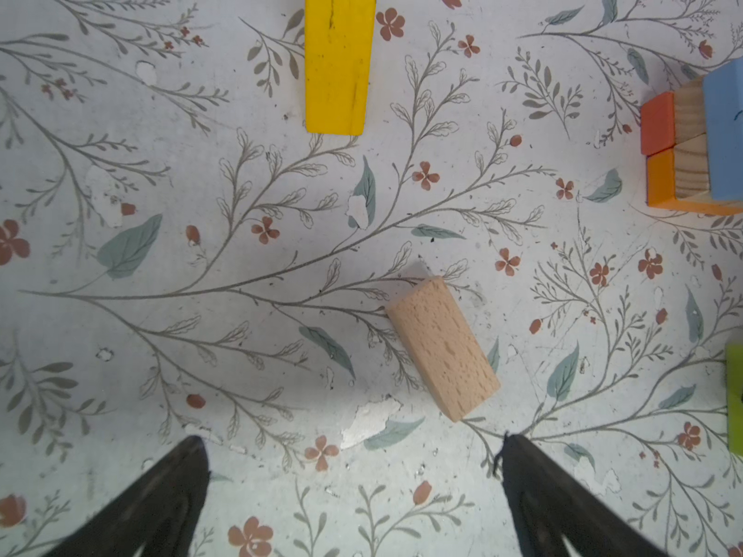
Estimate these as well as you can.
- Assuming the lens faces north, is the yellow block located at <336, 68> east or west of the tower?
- west
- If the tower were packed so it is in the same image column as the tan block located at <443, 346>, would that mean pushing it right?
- no
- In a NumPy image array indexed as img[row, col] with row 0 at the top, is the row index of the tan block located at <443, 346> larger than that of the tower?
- yes
